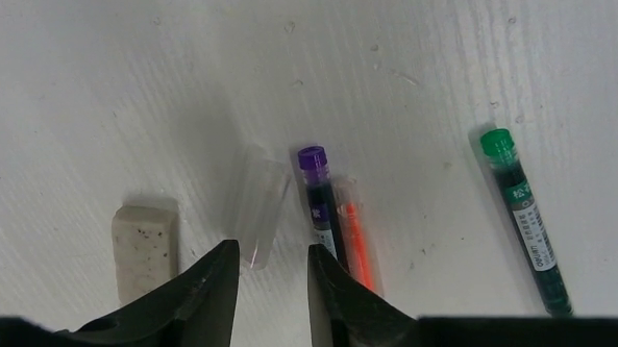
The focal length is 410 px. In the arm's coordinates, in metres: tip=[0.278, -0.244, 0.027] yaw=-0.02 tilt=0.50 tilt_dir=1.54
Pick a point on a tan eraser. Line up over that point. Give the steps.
Tan eraser: at (146, 250)
Spot straight below the gripper: (272, 243)
Error right in the picture ≈ -0.044 m
Error up in the picture ≈ 0.003 m
Picture right, in the arm's axes = (cos(yaw), sin(yaw)) = (cos(-0.02), sin(-0.02)) = (1.000, -0.020)
Picture up, in the arm's axes = (-sin(yaw), cos(yaw)) = (0.020, 1.000)
Move = error right × picture right + error up × picture up = -0.044 × (1.000, -0.020) + 0.003 × (0.020, 1.000) = (-0.044, 0.004) m
Target = tip + move = (0.278, -0.244) + (-0.044, 0.004) = (0.234, -0.240) m
Length of the move = √((-0.044)² + 0.004²) = 0.044 m
Lined up to begin with (within 0.02 m)? 0.044 ≥ 0.02, so no
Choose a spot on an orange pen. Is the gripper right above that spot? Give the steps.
Orange pen: at (355, 245)
Spot straight below the gripper: (272, 243)
Error right in the picture ≈ 0.031 m
Error up in the picture ≈ 0.002 m
Picture right, in the arm's axes = (cos(yaw), sin(yaw)) = (cos(-0.02), sin(-0.02)) = (1.000, -0.020)
Picture up, in the arm's axes = (-sin(yaw), cos(yaw)) = (0.020, 1.000)
Move = error right × picture right + error up × picture up = 0.031 × (1.000, -0.020) + 0.002 × (0.020, 1.000) = (0.031, 0.001) m
Target = tip + move = (0.278, -0.244) + (0.031, 0.001) = (0.309, -0.243) m
Length of the move = √(0.031² + 0.001²) = 0.031 m
Lined up (within 0.02 m)? 0.031 ≥ 0.02, so no
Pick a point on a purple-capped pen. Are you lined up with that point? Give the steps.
Purple-capped pen: at (321, 203)
Spot straight below the gripper: (272, 243)
Error right in the picture ≈ 0.018 m
Error up in the picture ≈ 0.019 m
Picture right, in the arm's axes = (cos(yaw), sin(yaw)) = (cos(-0.02), sin(-0.02)) = (1.000, -0.020)
Picture up, in the arm's axes = (-sin(yaw), cos(yaw)) = (0.020, 1.000)
Move = error right × picture right + error up × picture up = 0.018 × (1.000, -0.020) + 0.019 × (0.020, 1.000) = (0.018, 0.019) m
Target = tip + move = (0.278, -0.244) + (0.018, 0.019) = (0.296, -0.225) m
Length of the move = √(0.018² + 0.019²) = 0.026 m
Lined up (within 0.02 m)? 0.026 ≥ 0.02, so no
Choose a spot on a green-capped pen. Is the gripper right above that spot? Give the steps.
Green-capped pen: at (525, 221)
Spot straight below the gripper: (272, 243)
Error right in the picture ≈ 0.091 m
Error up in the picture ≈ 0.013 m
Picture right, in the arm's axes = (cos(yaw), sin(yaw)) = (cos(-0.02), sin(-0.02)) = (1.000, -0.020)
Picture up, in the arm's axes = (-sin(yaw), cos(yaw)) = (0.020, 1.000)
Move = error right × picture right + error up × picture up = 0.091 × (1.000, -0.020) + 0.013 × (0.020, 1.000) = (0.091, 0.011) m
Target = tip + move = (0.278, -0.244) + (0.091, 0.011) = (0.369, -0.233) m
Length of the move = √(0.091² + 0.011²) = 0.092 m
Lined up (within 0.02 m)? 0.092 ≥ 0.02, so no
